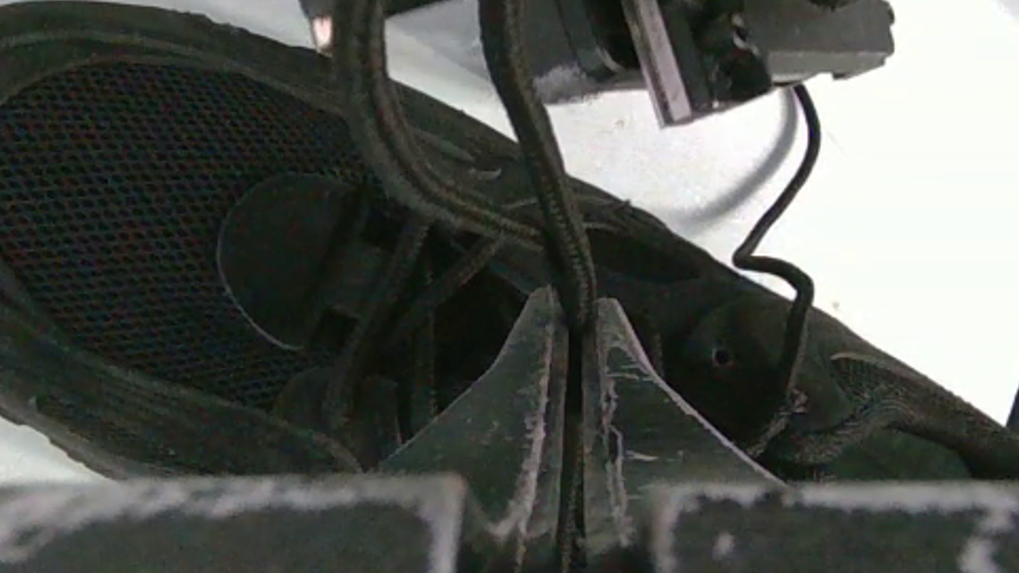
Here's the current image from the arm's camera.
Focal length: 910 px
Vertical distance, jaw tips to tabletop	9.7 cm
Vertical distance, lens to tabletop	22.9 cm
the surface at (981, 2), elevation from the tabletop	0.0 cm
